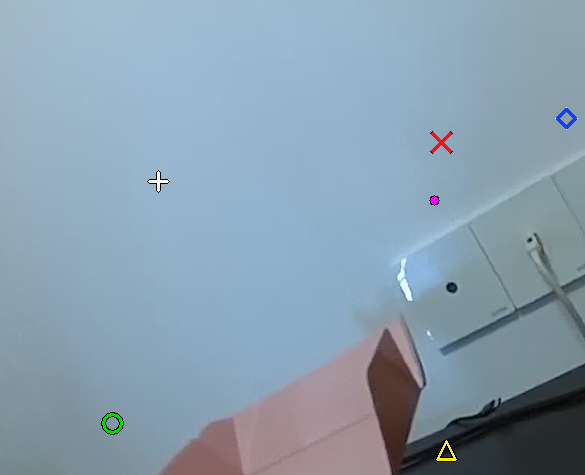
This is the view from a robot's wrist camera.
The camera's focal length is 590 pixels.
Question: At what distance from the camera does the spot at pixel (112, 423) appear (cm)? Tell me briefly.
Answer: It's roughly 76.8 centimetres from the lens.

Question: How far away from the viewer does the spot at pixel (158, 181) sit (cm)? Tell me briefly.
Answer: I'd say 66.9 centimetres.

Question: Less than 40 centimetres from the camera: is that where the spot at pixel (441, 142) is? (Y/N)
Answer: N.

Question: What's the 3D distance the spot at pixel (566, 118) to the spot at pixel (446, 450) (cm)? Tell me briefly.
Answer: About 29.9 centimetres apart.

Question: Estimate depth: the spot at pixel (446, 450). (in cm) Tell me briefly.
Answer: About 44.9 centimetres.

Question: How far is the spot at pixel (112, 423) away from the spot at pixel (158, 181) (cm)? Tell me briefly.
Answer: Straight line: 34.9 centimetres.

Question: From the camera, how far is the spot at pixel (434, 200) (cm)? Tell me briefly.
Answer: Close to 51.1 centimetres.

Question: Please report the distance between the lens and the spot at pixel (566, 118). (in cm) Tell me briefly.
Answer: The camera is 44.5 centimetres from the spot at pixel (566, 118).

